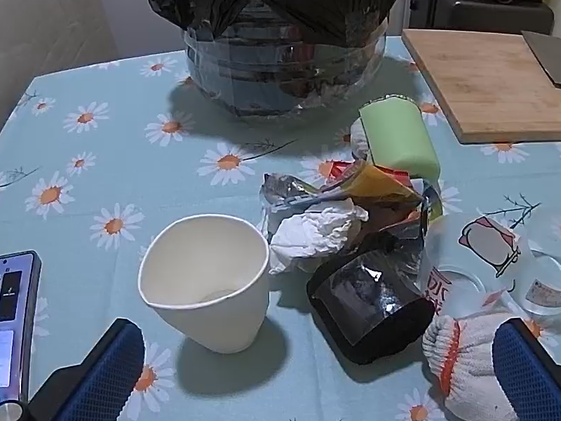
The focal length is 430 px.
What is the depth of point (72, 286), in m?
0.331
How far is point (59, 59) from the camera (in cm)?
73.3
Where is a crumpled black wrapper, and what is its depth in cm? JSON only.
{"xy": [369, 303], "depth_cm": 27.3}
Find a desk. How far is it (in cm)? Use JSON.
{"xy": [191, 138], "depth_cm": 46.0}
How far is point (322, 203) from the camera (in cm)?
31.8
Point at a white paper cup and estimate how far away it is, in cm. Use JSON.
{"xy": [206, 282], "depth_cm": 28.7}
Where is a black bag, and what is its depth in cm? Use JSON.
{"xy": [329, 3], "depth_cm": 34.8}
